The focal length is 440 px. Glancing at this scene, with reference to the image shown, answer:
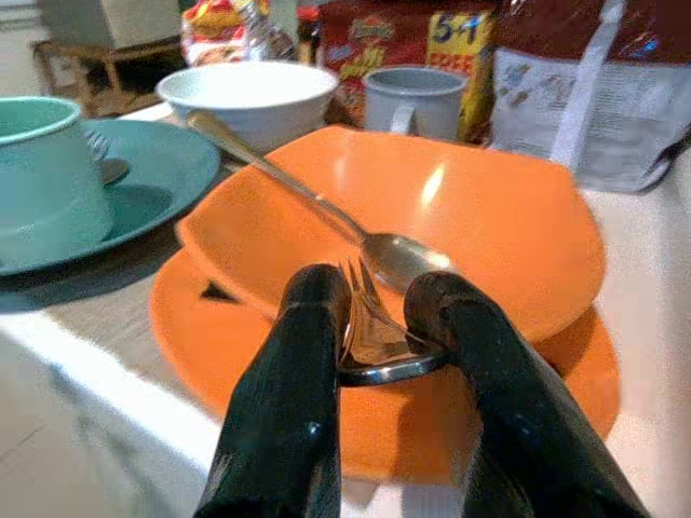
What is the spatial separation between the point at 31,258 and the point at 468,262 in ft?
0.784

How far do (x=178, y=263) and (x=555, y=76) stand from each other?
0.977ft

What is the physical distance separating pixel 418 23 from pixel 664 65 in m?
0.192

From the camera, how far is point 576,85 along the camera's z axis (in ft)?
1.058

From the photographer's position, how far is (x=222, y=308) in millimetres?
222

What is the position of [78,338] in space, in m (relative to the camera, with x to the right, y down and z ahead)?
(-0.133, 0.041, 0.215)

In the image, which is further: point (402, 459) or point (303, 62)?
point (303, 62)

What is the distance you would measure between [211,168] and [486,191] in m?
0.189

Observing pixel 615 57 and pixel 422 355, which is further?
pixel 615 57

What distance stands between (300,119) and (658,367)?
290mm

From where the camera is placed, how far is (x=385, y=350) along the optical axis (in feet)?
0.304

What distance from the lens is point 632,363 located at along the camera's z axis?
0.199m

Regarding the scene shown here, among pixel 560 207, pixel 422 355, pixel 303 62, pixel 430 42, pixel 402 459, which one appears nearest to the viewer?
pixel 422 355

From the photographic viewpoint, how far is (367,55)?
0.419 m

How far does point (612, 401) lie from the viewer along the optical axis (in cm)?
16.9

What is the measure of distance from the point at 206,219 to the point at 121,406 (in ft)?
0.288

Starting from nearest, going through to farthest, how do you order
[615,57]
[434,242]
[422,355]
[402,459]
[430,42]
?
[422,355], [402,459], [434,242], [615,57], [430,42]

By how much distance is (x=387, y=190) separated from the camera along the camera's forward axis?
26.9cm

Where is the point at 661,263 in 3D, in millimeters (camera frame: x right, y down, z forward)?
(192, 5, 264)

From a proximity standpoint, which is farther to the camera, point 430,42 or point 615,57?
point 430,42

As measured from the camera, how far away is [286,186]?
0.258 metres

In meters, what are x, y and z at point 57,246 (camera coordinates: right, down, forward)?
(-0.165, -0.005, 0.248)

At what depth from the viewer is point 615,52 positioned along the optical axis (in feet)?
0.999
